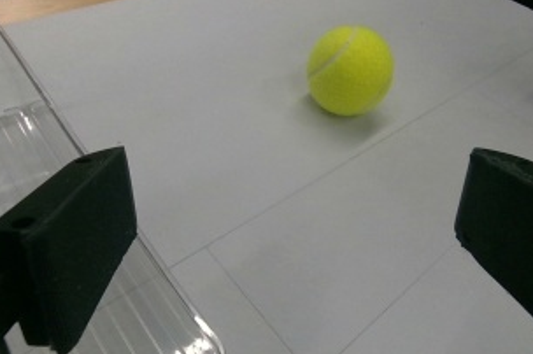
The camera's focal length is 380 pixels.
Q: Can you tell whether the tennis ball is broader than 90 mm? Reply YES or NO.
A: NO
